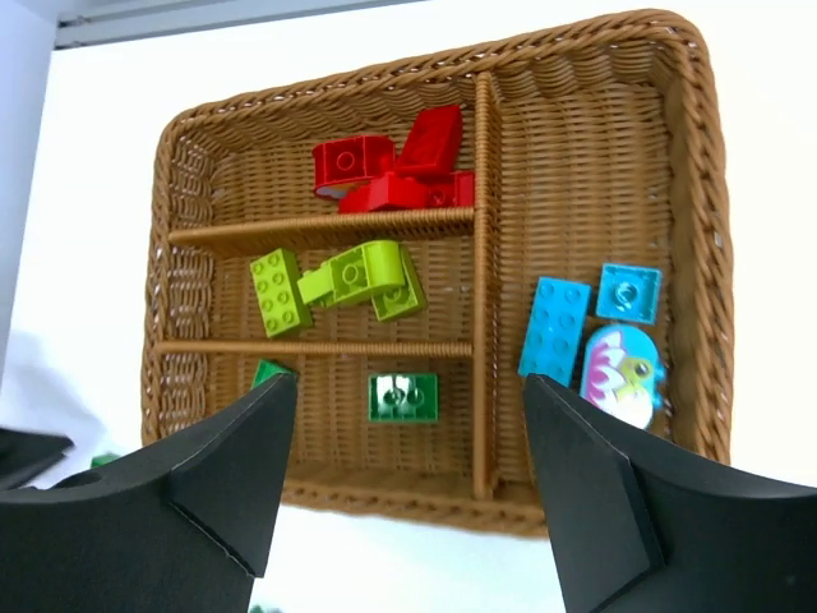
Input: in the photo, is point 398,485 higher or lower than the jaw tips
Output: Lower.
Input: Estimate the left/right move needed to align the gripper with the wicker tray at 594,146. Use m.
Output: 0.123m to the right.
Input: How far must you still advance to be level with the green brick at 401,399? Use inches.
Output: 4.0in.
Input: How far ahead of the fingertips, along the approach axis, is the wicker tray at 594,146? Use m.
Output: 0.221m.
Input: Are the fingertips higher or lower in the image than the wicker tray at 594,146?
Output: Lower.
